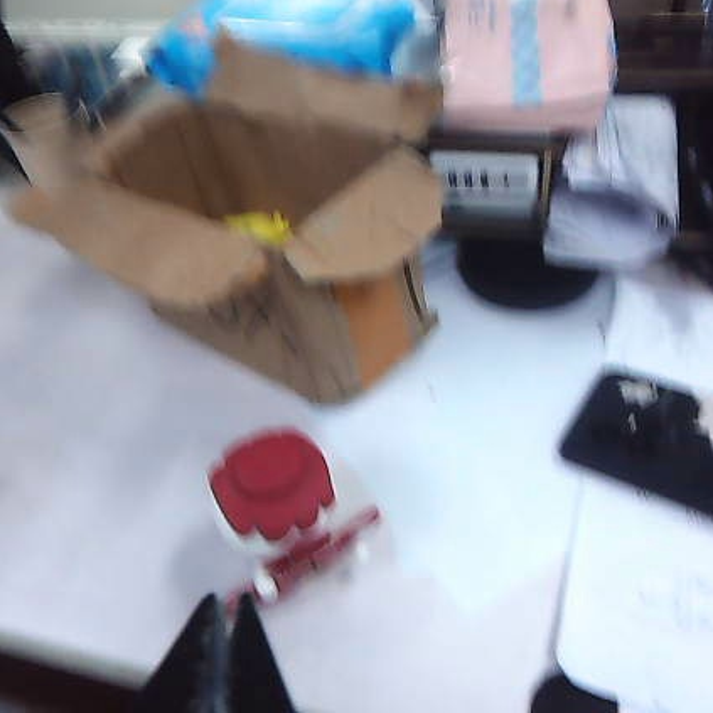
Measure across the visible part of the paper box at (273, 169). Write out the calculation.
Real size ≈ 20.6 cm
Edge pixels: (187, 332), (325, 73)
Size in pixels = √((325 − 187)² + (332 − 73)²) = 293 px
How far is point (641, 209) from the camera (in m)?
0.506
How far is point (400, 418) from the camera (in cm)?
48.8
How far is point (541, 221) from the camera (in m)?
0.543
